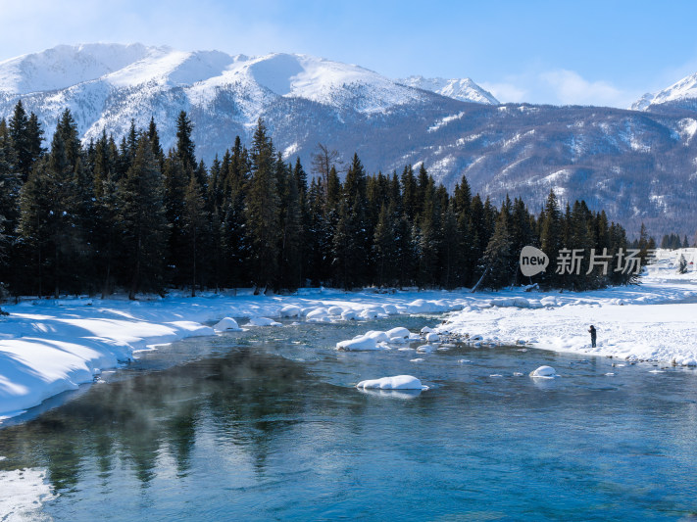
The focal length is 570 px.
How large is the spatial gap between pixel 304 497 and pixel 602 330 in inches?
1247

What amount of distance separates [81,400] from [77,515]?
10.3 meters

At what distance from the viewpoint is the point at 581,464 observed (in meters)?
14.3

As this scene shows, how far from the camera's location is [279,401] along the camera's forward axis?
2064 centimetres

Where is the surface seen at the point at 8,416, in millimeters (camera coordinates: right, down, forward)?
(-10892, 4991, 18215)

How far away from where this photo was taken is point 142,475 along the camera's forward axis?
44.0ft

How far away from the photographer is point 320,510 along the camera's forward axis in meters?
11.7

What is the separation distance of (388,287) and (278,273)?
19074mm

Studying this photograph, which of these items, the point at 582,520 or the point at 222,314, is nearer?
the point at 582,520

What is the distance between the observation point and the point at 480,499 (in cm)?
1228

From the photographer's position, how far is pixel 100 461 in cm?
1428

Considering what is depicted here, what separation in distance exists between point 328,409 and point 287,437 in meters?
3.08

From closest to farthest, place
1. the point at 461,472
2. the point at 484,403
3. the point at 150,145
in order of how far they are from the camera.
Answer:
the point at 461,472, the point at 484,403, the point at 150,145

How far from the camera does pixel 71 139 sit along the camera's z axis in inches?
2888

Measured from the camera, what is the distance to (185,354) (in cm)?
3088

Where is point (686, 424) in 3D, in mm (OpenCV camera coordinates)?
(10465, 5067, 17736)

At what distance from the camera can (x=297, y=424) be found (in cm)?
1776

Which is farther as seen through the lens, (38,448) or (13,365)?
(13,365)

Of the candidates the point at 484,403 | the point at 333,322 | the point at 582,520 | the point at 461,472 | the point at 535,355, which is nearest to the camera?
the point at 582,520

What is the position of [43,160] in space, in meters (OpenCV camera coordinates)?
(-30.40, -10.07, 56.75)

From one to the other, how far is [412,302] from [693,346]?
36745 mm

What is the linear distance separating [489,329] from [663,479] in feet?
91.2

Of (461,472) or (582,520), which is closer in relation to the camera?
(582,520)
